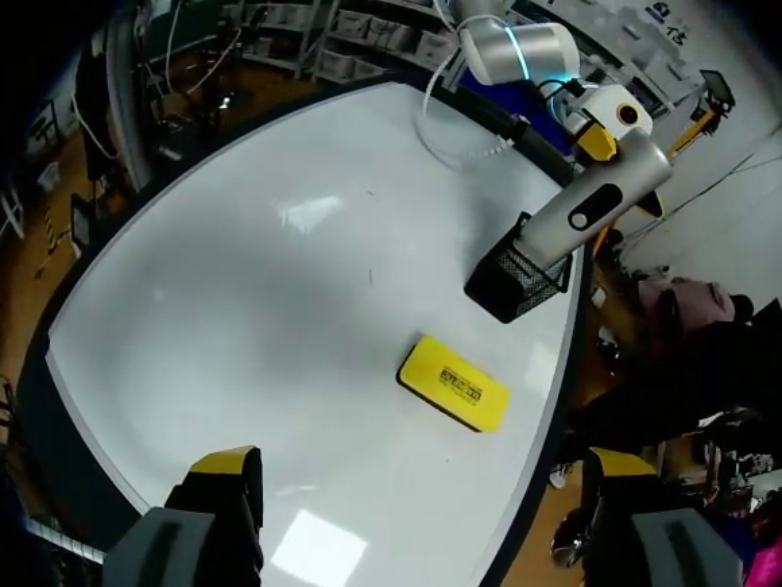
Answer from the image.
Prompt: Check whether the width of the yellow eraser is under 10 centimeters.
Response: Yes

Prompt: Tell me the distance from the viewpoint to the yellow eraser.
Response: Roughly 26.3 centimeters

